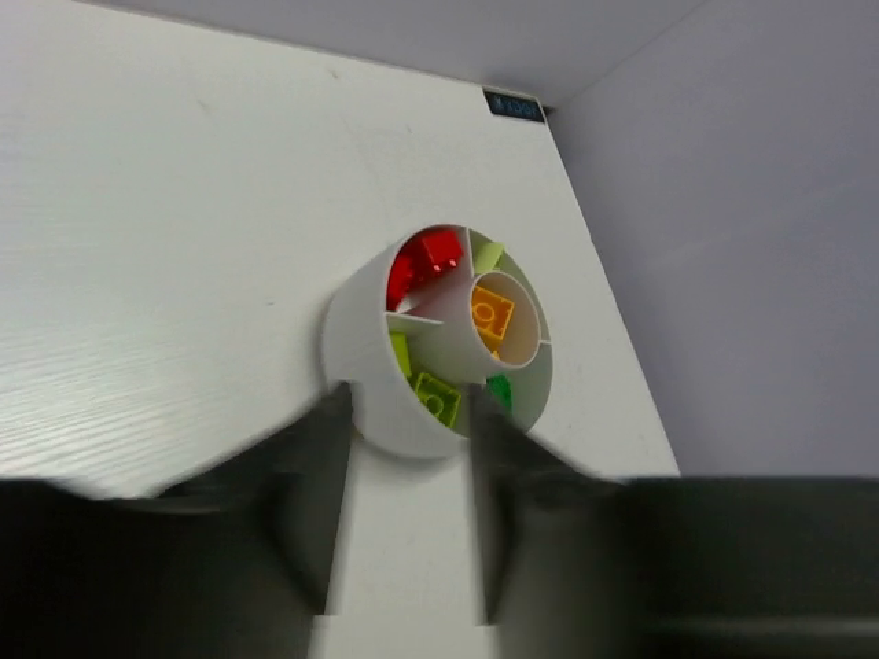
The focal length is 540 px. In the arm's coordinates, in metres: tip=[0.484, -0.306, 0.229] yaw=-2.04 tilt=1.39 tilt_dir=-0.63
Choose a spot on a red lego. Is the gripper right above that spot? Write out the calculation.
Red lego: at (401, 278)
Where the gripper would land: (178, 489)
Offset right in the image ≈ 0.078 m
Offset up in the image ≈ 0.122 m
Image right, in the arm's axes = (cos(yaw), sin(yaw)) = (cos(-2.04), sin(-2.04)) = (-0.452, -0.892)
Image up, in the arm's axes = (-sin(yaw), cos(yaw)) = (0.892, -0.452)
Move = offset right · image right + offset up · image up = 0.078 · (-0.452, -0.892) + 0.122 · (0.892, -0.452) = (0.074, -0.125) m
New position = tip + move = (0.484, -0.306) + (0.074, -0.125) = (0.558, -0.431) m
Length of the move = √(0.074² + (-0.125)²) = 0.145 m
Lined up (within 0.02 m)? 0.145 ≥ 0.02, so no
